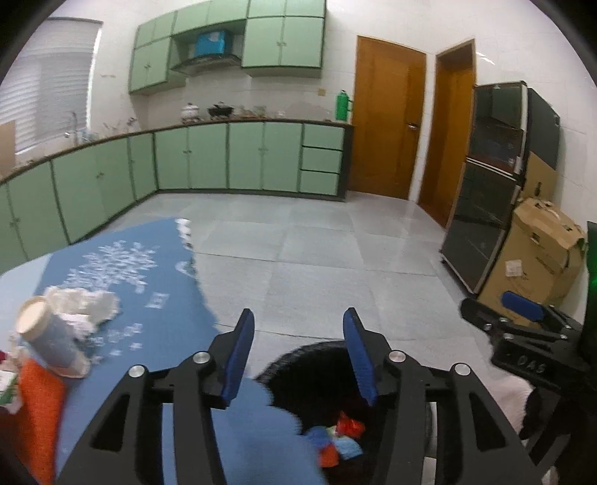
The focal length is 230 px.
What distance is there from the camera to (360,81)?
6.365ft

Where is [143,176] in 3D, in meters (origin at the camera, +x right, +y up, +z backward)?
(-1.643, 0.819, -1.892)

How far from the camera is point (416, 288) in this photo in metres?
1.089

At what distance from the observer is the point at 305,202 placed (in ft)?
6.793

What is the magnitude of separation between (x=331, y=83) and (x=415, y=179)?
1.511 meters

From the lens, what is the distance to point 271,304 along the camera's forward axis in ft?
3.119

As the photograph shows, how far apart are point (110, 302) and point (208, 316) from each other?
12.9 cm

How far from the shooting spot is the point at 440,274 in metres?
1.210

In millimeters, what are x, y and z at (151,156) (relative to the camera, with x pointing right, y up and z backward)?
(-1619, 1069, -1950)

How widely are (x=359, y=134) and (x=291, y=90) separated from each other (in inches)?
36.12

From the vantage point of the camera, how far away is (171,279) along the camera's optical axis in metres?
0.256

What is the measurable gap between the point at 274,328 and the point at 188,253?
610mm

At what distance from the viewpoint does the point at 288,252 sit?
4.339 ft

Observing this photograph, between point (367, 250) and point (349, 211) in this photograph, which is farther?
point (349, 211)

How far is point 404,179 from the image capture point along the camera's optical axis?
2.490 m

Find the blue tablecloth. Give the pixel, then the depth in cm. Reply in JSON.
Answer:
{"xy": [149, 268], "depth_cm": 27.9}

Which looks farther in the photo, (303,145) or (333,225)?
(303,145)

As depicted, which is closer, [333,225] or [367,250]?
[367,250]
